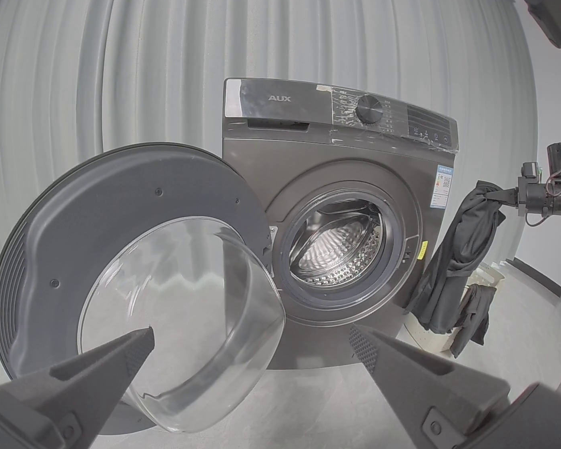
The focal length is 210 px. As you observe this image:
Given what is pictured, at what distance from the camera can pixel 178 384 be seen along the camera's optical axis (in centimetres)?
28.2

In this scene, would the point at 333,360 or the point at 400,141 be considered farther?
the point at 333,360

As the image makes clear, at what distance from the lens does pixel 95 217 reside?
134mm

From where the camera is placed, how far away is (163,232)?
20.4 centimetres

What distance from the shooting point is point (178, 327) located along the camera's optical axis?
0.259m

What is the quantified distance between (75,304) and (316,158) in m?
0.452

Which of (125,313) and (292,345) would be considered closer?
(125,313)

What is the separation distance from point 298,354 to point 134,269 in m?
0.620

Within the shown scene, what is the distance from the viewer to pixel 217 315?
0.337 m

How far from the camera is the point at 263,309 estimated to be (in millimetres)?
338

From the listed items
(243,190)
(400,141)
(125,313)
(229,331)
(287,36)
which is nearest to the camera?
(125,313)

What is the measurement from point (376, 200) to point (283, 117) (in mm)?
286

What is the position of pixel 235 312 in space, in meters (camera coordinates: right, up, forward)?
(-0.079, -0.163, 0.359)

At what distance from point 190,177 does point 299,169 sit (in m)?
0.263

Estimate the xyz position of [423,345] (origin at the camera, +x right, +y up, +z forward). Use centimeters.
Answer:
(64.2, -51.7, 74.9)

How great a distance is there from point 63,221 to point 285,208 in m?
0.401

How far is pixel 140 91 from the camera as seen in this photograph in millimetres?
706

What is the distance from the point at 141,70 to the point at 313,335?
4.145ft

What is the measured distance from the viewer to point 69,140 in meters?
0.661

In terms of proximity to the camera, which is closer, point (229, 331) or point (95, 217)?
point (95, 217)

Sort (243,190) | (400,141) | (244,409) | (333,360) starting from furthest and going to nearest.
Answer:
(333,360), (244,409), (400,141), (243,190)

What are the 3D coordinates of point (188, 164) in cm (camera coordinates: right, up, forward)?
(-10.2, 6.8, 21.2)

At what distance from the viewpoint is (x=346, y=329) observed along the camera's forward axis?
1.985 ft
